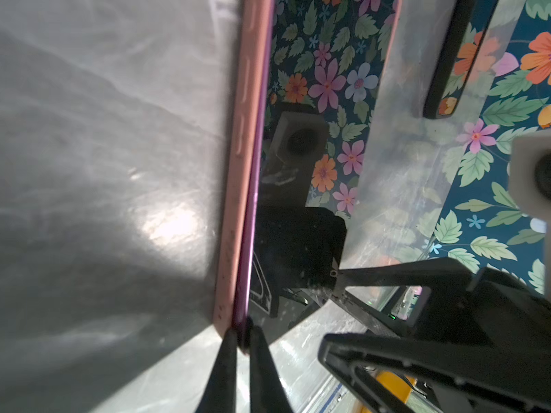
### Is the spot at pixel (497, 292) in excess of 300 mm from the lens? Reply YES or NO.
NO

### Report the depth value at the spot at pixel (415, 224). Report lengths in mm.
379 mm

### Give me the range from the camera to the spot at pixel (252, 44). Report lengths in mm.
65 mm

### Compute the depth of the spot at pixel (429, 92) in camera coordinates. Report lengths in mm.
211 mm

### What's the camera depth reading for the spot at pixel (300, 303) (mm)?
119 mm

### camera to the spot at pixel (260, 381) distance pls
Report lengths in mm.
65 mm

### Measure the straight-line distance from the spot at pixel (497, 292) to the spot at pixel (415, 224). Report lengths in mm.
267 mm

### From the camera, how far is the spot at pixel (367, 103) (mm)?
107 mm

